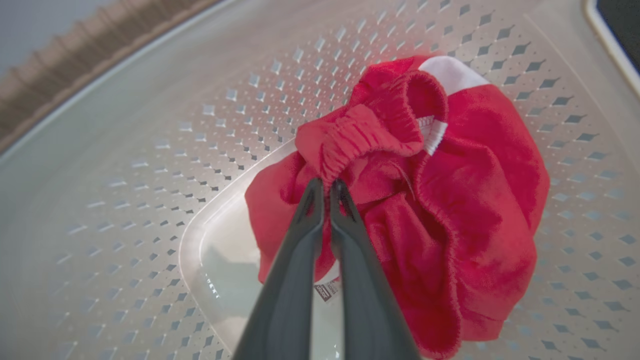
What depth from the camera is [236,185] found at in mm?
182

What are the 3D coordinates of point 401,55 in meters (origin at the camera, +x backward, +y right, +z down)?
(-0.158, 0.052, -0.076)

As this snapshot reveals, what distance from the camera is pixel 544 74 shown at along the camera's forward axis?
137 millimetres

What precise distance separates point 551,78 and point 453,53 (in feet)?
0.19

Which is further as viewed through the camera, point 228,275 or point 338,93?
point 228,275

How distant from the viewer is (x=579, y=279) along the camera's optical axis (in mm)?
148

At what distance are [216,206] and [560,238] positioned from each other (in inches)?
9.61

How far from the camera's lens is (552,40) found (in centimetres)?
12.3

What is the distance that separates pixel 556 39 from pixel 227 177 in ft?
0.67

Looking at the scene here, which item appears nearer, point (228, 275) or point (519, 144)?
point (519, 144)

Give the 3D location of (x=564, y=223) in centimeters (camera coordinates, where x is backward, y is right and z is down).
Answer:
(-16.1, 16.6, 3.5)

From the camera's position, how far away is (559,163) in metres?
0.16

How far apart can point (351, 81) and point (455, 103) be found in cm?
7.0

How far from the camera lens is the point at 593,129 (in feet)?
0.43

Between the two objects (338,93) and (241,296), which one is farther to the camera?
(241,296)

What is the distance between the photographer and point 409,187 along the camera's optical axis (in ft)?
0.51

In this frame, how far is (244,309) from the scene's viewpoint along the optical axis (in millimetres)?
195

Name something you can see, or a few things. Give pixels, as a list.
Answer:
- clothing (450, 200)
